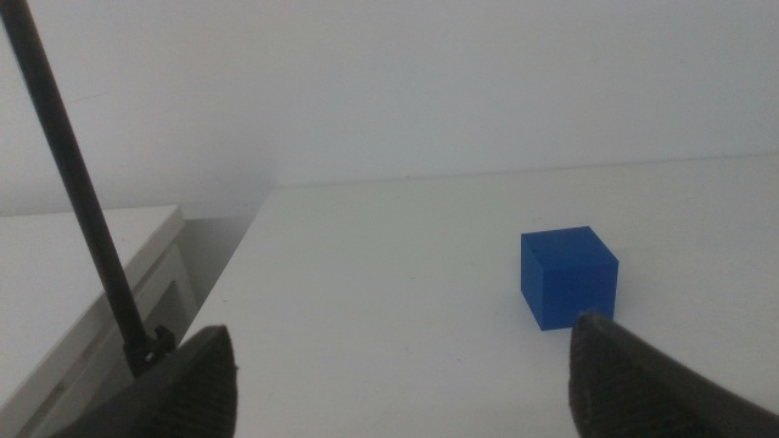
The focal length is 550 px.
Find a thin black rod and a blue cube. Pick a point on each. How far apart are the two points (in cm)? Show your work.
Thin black rod: pixel (73, 183), depth ≈ 42.4 cm
Blue cube: pixel (569, 279), depth ≈ 36.5 cm
Offset in the image plane ≈ 36.6 cm
Depth offset = 42.4 − 36.5 = 5.9 cm
Straight-line distance = √(offset in the image plane² + depth offset²) = √(36.6² + 5.9²) = 37.1 cm
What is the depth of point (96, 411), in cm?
8.4
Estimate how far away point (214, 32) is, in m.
0.58
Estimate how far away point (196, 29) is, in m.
0.58
